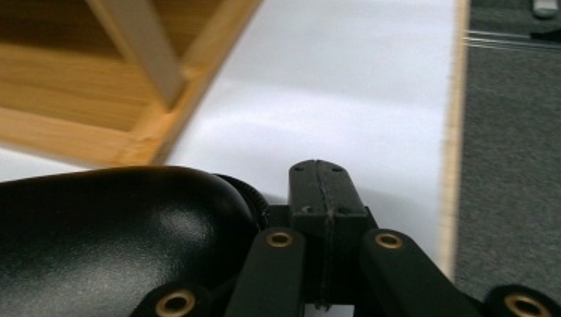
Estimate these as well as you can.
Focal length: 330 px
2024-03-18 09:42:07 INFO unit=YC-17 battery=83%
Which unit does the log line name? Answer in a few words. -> YC-17
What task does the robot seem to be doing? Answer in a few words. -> Handling a black shoe
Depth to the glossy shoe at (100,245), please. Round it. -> about 7 centimeters
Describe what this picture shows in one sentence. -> A black gripper is at the end of a shiny black object that looks like a shoe, above a white tabletop with a wooden frame on it and grey carpet to the right.
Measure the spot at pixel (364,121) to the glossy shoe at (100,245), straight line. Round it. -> about 12 centimeters
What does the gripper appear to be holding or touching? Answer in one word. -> Shoe
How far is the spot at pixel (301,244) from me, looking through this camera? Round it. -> about 7 centimeters
